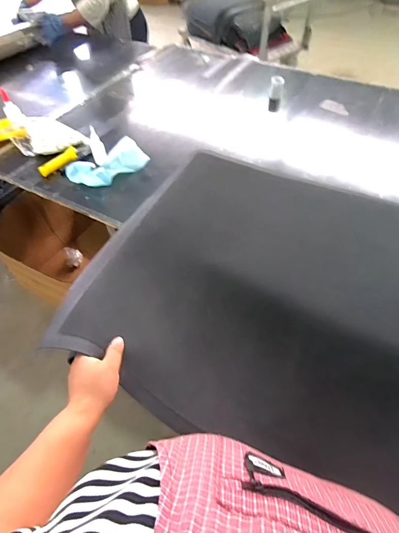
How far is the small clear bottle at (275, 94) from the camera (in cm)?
131.8
